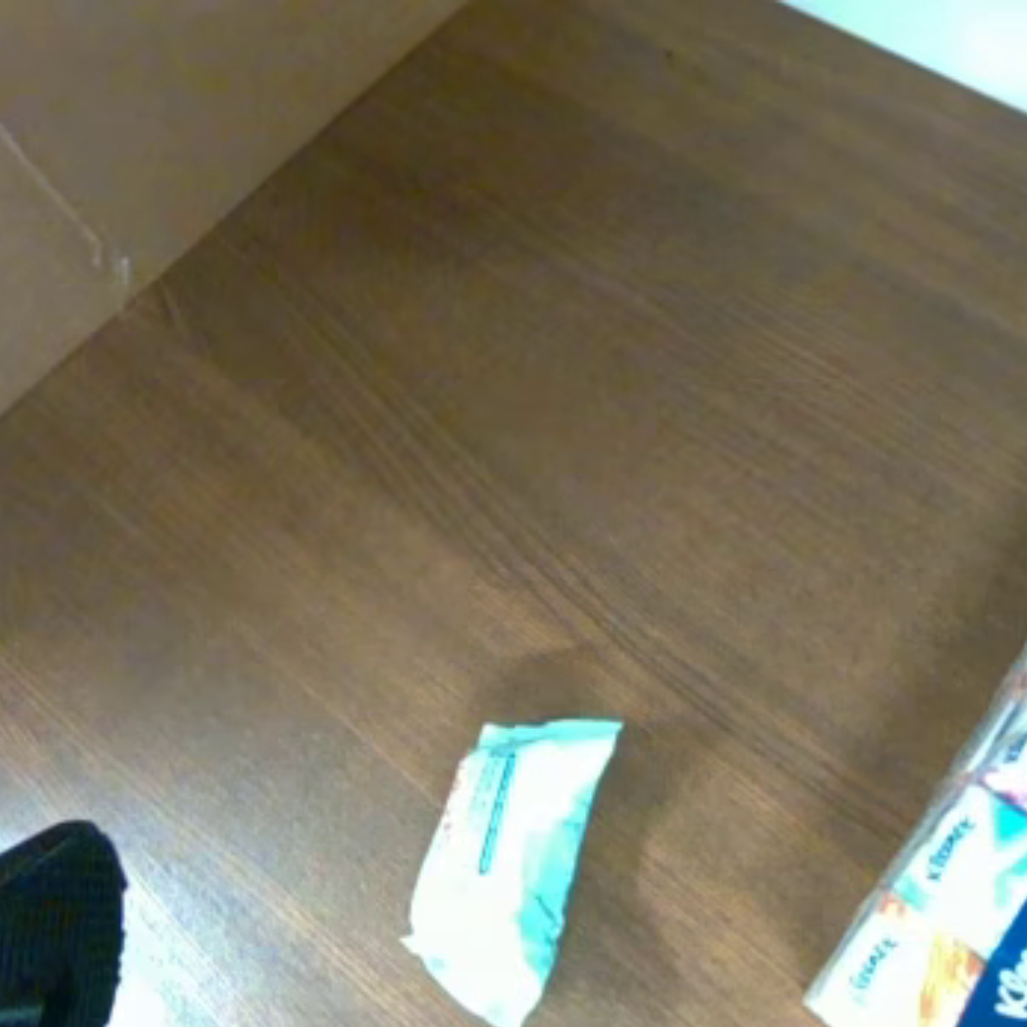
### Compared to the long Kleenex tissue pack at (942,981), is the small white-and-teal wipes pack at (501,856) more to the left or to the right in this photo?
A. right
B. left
B

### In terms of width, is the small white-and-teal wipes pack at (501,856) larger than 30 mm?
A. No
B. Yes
B

